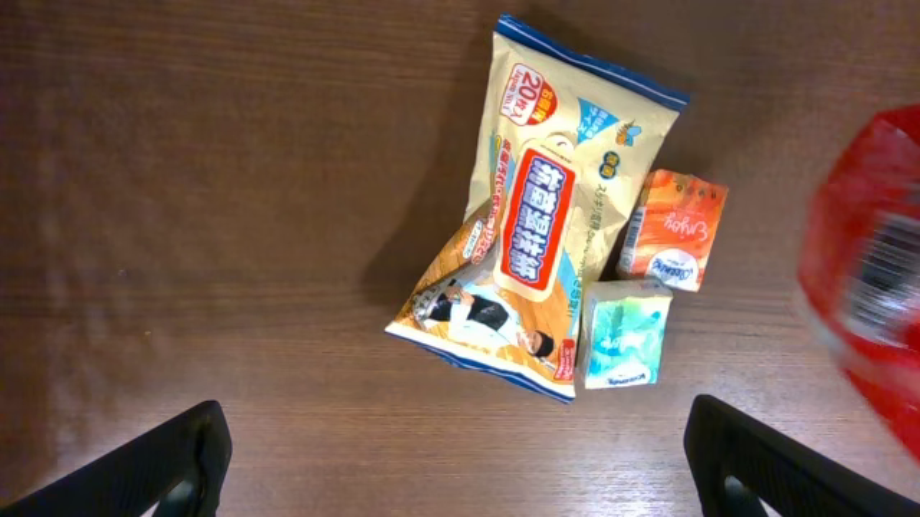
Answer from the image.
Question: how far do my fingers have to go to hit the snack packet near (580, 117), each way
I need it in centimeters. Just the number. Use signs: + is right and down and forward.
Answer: (+8, -2, +24)

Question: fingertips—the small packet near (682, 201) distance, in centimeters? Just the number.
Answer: 27

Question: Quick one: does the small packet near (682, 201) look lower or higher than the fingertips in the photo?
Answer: higher

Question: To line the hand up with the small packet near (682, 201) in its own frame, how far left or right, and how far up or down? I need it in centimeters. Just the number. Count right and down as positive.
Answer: (+15, +3)

